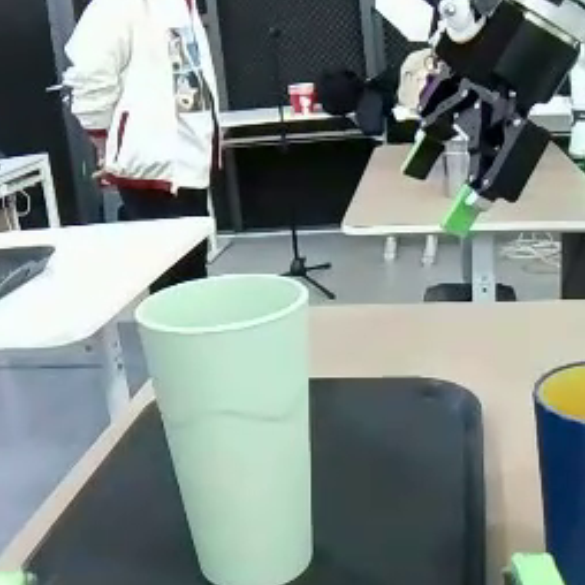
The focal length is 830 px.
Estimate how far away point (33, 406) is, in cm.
295.2
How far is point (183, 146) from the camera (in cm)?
214.3
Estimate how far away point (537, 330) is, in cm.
77.6
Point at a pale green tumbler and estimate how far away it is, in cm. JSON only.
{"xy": [229, 335], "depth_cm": 38.0}
